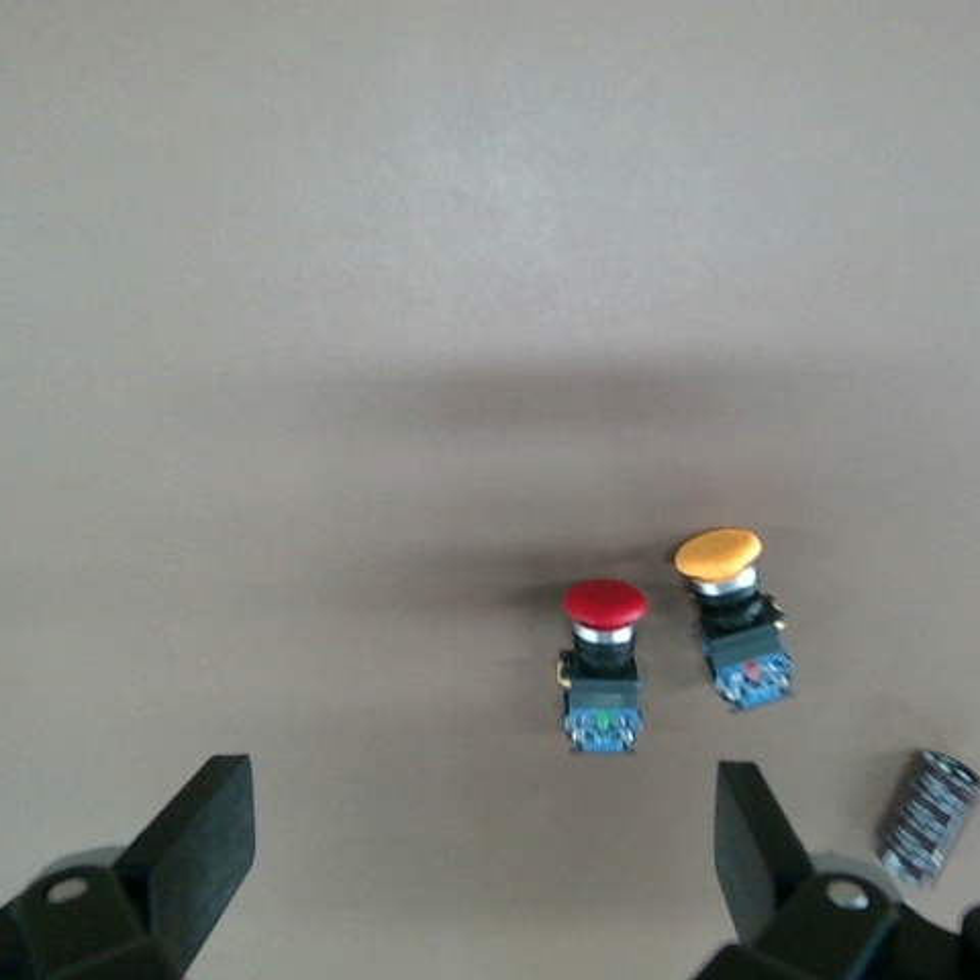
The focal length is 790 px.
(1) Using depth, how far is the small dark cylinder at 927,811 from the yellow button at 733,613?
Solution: about 14.9 centimeters
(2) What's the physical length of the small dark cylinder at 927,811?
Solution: about 6.6 centimeters
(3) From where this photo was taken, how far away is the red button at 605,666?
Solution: about 36.8 centimeters
